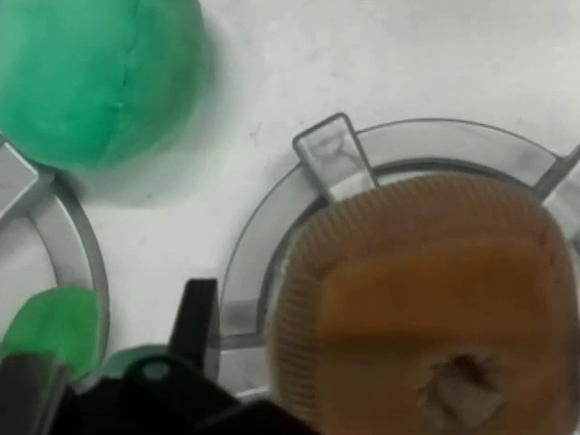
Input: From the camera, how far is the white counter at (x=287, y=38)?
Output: The camera is 229 mm from the white counter at (x=287, y=38).
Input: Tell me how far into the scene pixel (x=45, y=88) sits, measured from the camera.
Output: Estimated at 181 mm.
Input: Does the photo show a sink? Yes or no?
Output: No.
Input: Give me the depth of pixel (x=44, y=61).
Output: I'd say 179 mm.
